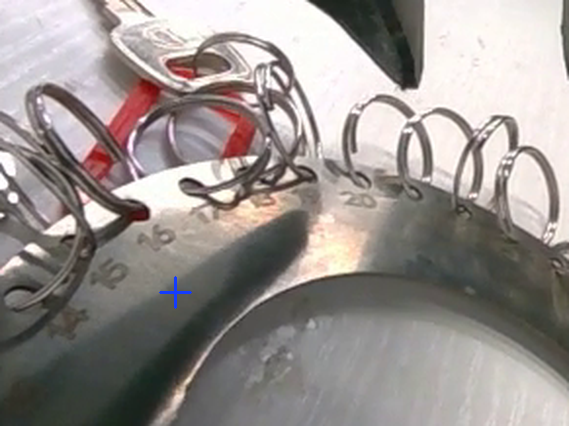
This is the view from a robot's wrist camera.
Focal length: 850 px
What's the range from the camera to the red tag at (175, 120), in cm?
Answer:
Roughly 15.4 cm from the viewpoint.
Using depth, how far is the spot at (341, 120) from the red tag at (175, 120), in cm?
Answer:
About 3.6 cm apart.
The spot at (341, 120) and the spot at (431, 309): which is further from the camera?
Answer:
I think the spot at (341, 120).
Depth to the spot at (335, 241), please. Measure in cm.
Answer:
Approximately 14.4 cm.
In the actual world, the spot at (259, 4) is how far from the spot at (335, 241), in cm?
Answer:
It's about 7.1 cm.
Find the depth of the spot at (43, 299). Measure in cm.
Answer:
11.6 cm.
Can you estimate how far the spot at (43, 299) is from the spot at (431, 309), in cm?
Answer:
roughly 6.2 cm
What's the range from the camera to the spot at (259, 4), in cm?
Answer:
Roughly 19.1 cm from the viewpoint.
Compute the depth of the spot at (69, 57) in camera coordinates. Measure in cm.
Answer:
Close to 15.6 cm.
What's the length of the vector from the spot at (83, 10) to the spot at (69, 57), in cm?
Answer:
About 1.5 cm.
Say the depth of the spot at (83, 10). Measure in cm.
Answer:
Depth: 16.6 cm.
